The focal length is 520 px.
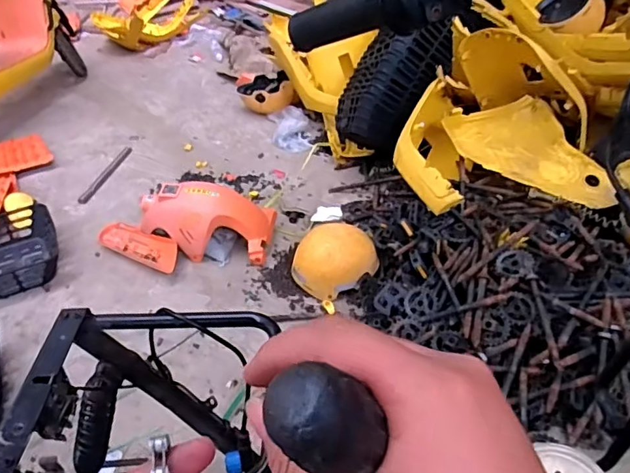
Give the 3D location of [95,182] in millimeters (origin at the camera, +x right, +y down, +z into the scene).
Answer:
(-953, -234, 2206)

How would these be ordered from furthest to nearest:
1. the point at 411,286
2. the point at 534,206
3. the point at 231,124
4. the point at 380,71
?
1. the point at 231,124
2. the point at 380,71
3. the point at 534,206
4. the point at 411,286

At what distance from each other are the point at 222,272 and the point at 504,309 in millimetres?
857

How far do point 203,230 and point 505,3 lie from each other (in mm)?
1271

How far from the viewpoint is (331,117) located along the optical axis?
7.846 ft

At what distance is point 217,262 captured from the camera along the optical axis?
174.8 cm

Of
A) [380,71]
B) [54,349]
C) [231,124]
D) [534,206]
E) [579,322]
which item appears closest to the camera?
[54,349]

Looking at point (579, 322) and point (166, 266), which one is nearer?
point (579, 322)

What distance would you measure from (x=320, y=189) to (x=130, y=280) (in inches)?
32.76

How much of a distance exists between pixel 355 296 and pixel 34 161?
1.608 metres

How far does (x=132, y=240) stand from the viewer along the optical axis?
1804 mm

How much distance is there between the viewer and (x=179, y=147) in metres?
2.451

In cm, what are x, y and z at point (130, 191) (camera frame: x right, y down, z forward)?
(-77.7, -19.2, 215.3)

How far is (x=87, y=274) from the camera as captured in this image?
1.707m

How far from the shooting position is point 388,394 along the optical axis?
171mm

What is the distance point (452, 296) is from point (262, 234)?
667mm

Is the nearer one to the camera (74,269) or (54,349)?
(54,349)

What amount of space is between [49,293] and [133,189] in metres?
0.661

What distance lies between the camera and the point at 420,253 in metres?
1.481

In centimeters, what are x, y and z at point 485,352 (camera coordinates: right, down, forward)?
(40.7, 27.8, 129.0)

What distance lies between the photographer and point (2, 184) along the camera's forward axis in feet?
6.808

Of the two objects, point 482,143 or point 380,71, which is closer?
point 482,143

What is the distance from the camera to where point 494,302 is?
4.413ft
